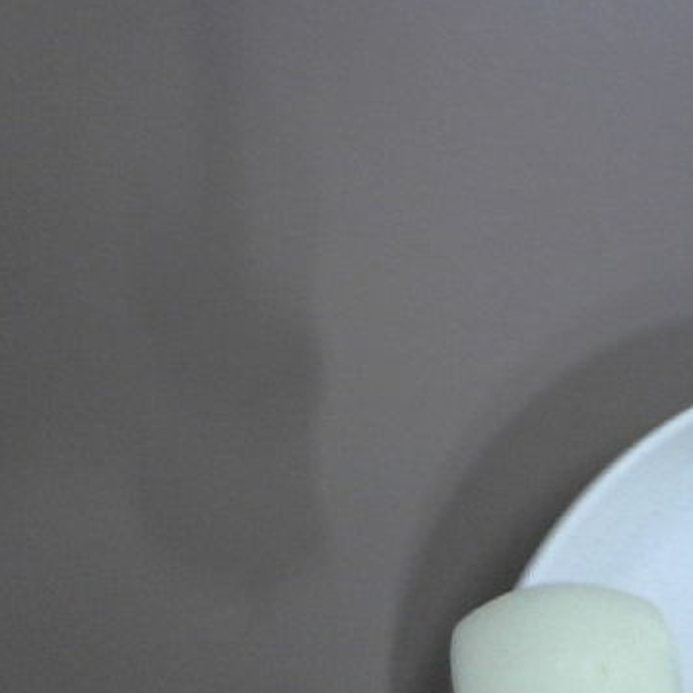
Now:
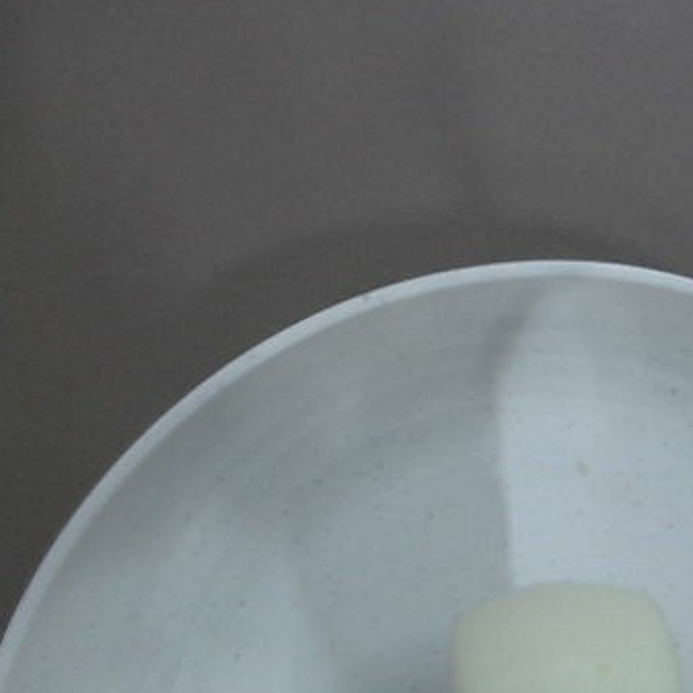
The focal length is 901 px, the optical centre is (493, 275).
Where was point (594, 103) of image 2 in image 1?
out of view
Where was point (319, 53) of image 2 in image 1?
out of view
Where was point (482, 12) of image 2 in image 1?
out of view
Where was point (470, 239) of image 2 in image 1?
out of view
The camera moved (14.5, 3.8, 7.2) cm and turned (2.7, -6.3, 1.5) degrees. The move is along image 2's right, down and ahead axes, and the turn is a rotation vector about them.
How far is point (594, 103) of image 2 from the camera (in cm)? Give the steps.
Match in image 1: out of view, so can't triangulate
Depth by eye ~ 20.2 cm
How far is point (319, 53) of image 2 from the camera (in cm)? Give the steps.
Match in image 1: out of view, so can't triangulate
Depth by eye ~ 19.3 cm
